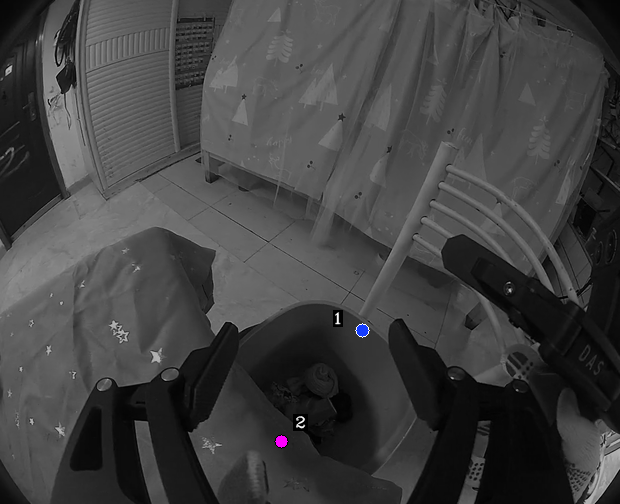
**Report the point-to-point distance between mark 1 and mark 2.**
0.218 metres

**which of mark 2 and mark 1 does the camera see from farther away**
Mark 1

